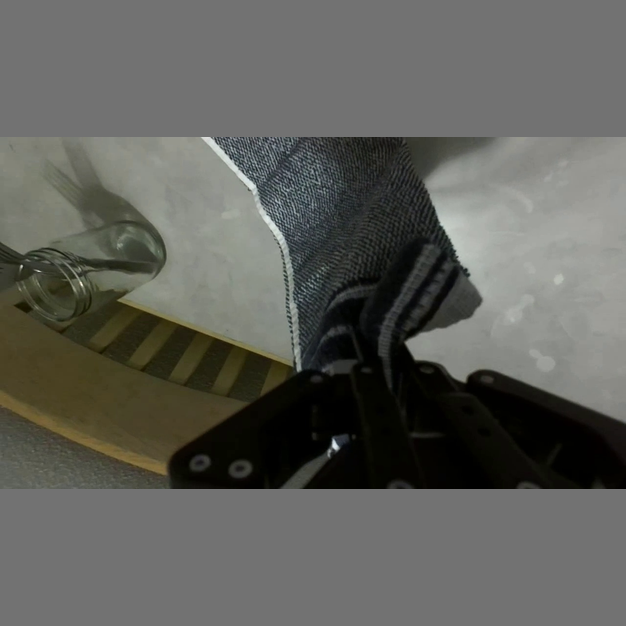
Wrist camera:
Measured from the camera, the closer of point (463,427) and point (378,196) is point (463,427).
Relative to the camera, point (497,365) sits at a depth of 0.407 m.
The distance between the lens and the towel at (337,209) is 0.168 m.
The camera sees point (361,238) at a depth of 0.157 m.
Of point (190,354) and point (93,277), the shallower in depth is point (93,277).
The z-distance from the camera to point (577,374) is 0.390 m.
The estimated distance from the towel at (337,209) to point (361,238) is 0.021 m.
